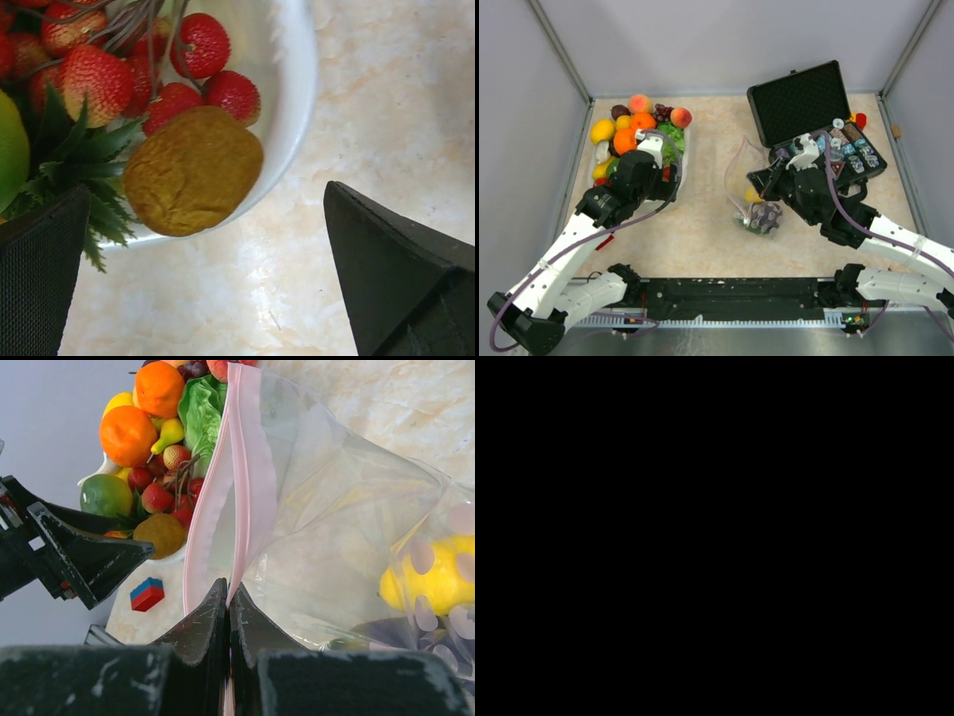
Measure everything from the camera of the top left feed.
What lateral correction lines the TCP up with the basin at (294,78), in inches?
Right: 1.7 inches.
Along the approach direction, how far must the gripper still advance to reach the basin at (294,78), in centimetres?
About 7.2 centimetres.
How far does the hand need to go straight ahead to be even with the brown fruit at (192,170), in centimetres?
About 1.6 centimetres.
